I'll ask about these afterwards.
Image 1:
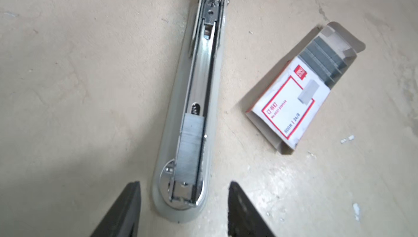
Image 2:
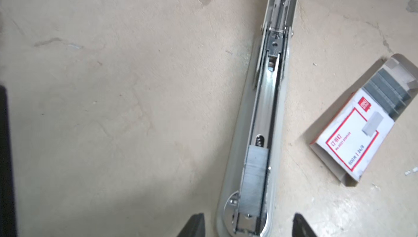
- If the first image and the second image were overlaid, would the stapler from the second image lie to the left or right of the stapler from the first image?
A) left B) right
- B) right
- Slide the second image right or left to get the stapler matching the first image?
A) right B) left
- B) left
